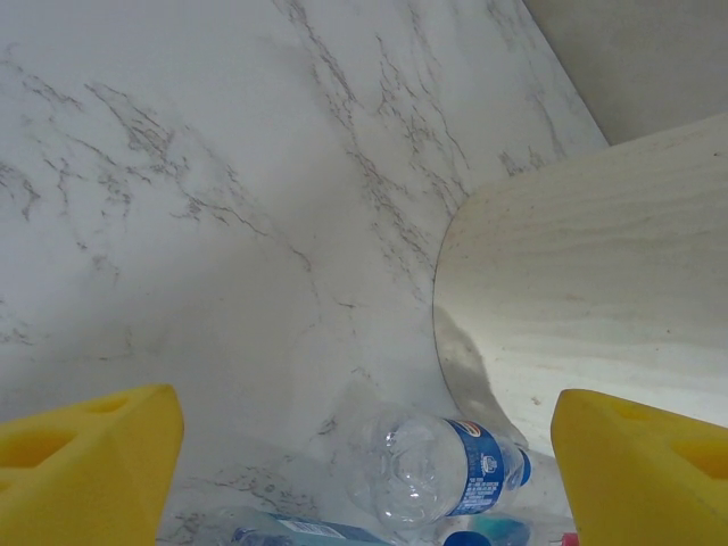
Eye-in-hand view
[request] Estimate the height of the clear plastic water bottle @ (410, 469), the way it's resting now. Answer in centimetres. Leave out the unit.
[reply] 5.9
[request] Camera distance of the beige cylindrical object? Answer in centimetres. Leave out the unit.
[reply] 22.4
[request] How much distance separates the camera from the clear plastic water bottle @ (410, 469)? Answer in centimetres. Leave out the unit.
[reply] 22.5
